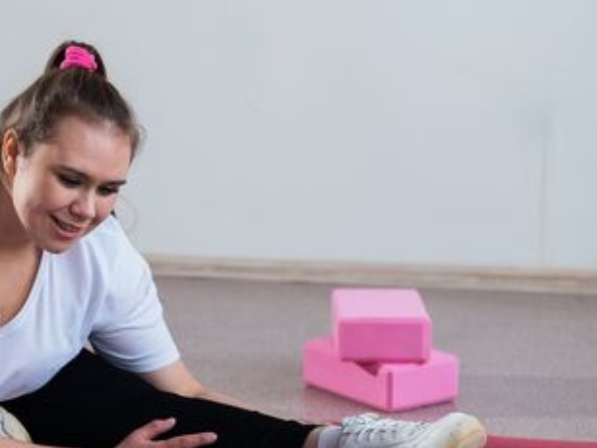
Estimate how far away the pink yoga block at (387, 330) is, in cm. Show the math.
Edge pixels: (332, 325), (432, 325)
True size ≈ 16.8 cm
Size in pixels = 432 - 332 = 100 px
Focal length ≈ 1610 px
Distance from the camera = focal length · true size / size in pixels = 1610 · 16.8 / 100 = 270.5 cm
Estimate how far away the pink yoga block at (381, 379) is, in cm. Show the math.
Edge pixels: (302, 368), (459, 384)
True size ≈ 26.7 cm
Size in pixels = √((459 - 302)² + (384 - 368)²) = 158 px
Distance from the camera = focal length · true size / size in pixels = 1610 · 26.7 / 158 = 272.1 cm
